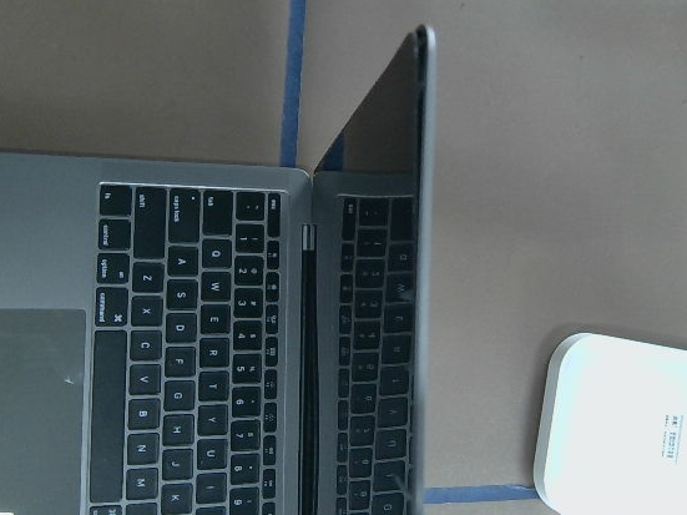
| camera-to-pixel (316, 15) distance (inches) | 14.5 |
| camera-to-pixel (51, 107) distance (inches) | 13.2 |
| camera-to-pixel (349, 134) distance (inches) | 9.7 |
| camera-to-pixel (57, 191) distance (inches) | 13.0 |
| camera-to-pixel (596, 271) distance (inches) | 15.6 |
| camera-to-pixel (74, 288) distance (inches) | 13.0 |
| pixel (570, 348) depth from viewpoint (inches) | 14.9 |
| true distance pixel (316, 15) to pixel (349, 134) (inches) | 6.3 |
